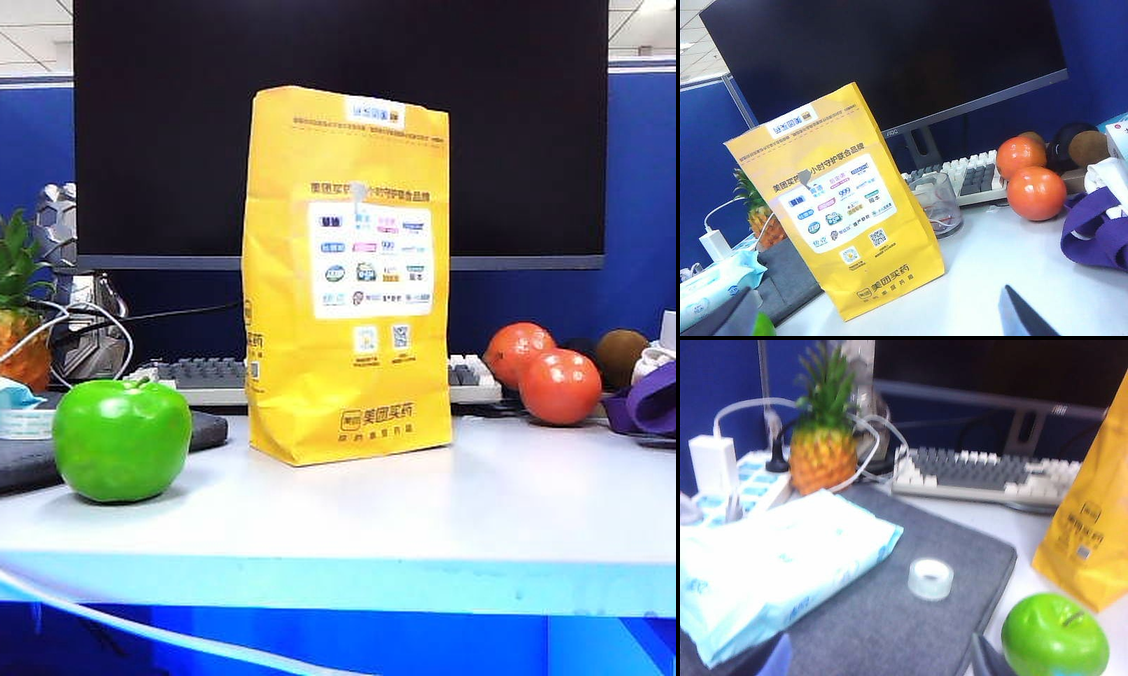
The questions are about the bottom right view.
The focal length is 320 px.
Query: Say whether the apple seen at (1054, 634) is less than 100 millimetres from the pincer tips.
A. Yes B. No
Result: B. No
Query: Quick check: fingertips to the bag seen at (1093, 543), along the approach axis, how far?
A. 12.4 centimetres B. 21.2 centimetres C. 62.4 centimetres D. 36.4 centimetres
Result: B. 21.2 centimetres
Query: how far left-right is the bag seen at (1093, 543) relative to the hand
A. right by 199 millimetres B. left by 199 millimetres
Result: A. right by 199 millimetres
